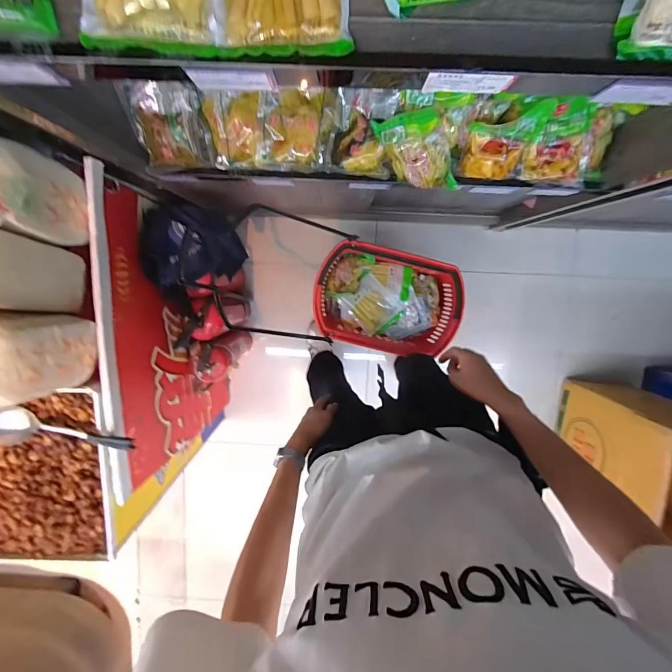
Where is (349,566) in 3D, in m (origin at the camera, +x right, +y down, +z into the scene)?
(0.011, 0.198, 0.313)

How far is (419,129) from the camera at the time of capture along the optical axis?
730 mm

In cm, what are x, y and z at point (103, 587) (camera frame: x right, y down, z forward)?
(-113.9, 122.5, 174.5)

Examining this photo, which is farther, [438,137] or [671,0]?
[438,137]

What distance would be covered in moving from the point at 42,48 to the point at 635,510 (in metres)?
0.839

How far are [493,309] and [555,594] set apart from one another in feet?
5.914

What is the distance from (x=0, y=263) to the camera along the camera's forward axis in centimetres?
52.3

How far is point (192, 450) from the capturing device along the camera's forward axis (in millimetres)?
1233

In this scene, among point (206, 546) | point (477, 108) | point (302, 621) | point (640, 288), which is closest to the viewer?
point (302, 621)

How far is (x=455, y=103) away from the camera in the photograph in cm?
71.9

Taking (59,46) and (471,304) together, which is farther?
(471,304)

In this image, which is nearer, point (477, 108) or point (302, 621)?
point (302, 621)

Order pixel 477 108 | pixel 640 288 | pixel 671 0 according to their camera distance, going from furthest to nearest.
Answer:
1. pixel 640 288
2. pixel 477 108
3. pixel 671 0

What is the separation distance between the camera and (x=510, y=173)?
0.822m

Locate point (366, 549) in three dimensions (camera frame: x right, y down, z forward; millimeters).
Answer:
(27, 194, 331)

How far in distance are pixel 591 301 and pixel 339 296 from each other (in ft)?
3.986

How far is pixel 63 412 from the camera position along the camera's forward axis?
0.766 metres

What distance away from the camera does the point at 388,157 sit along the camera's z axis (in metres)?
0.797

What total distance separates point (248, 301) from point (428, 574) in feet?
4.224

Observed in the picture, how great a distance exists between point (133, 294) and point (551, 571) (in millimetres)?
912

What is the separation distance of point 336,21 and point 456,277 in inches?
34.02

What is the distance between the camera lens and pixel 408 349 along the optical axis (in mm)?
1233

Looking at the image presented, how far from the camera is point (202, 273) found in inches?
38.88
